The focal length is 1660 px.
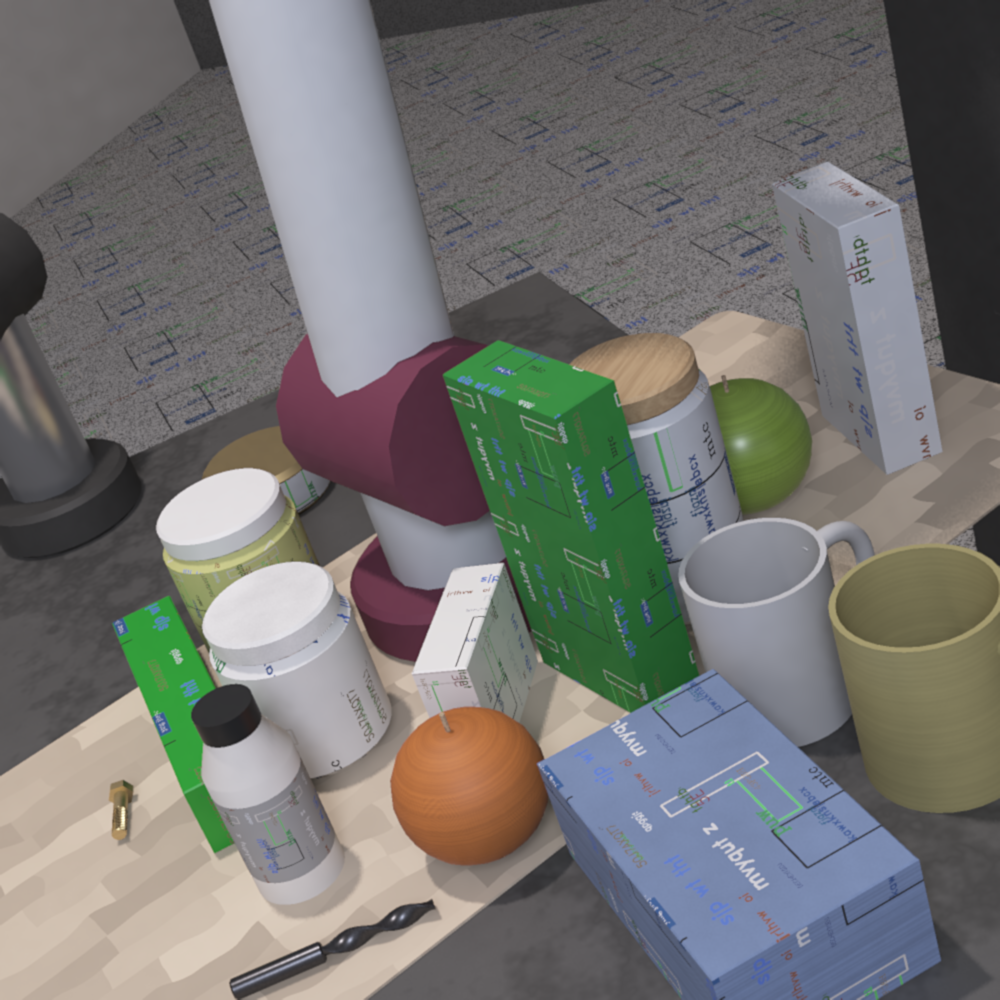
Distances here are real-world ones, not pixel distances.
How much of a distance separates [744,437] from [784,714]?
0.195 metres

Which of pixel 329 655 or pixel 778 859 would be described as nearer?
pixel 778 859

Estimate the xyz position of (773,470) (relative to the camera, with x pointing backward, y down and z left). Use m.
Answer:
(-0.932, -0.017, -0.153)

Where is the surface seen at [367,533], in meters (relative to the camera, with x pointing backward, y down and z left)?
(-1.085, 0.022, 0.086)

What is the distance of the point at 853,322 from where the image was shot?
91.9 cm

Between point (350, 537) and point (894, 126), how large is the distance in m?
2.131

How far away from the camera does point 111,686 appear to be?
3.346 ft

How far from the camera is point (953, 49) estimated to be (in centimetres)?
132.5

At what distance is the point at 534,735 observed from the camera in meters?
0.862

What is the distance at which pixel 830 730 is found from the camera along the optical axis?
0.798 metres

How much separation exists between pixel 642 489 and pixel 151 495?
21.10 inches

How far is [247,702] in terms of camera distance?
76.8cm

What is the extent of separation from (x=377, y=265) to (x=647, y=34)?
3116 mm

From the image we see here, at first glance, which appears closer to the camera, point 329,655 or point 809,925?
point 809,925

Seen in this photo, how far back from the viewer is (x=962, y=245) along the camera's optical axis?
144.4cm

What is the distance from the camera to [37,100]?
410.9 cm

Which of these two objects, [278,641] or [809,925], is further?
[278,641]
